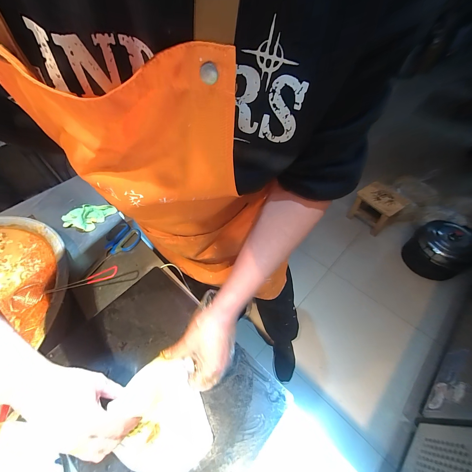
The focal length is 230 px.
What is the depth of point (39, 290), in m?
0.48
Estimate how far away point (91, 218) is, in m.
0.67
